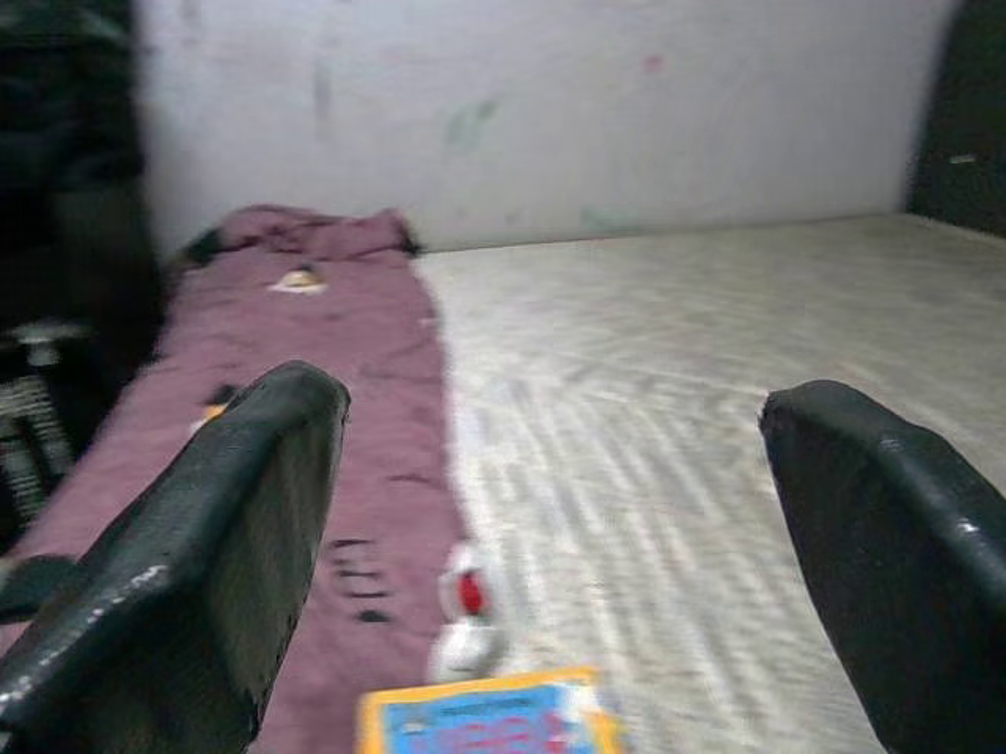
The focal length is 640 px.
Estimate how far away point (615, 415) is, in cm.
79.4
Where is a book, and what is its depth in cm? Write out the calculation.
Pixel: (550, 710)
Edge pixels: (359, 710), (607, 710)
Span in the image = 607 - 359 = 248 px
Physical span ≈ 16.6 cm
Distance from the camera = focal length · physical span / span in the image = 640 · 16.6 / 248 = 42.8 cm
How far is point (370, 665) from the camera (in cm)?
44.5
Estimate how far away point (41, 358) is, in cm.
111.6
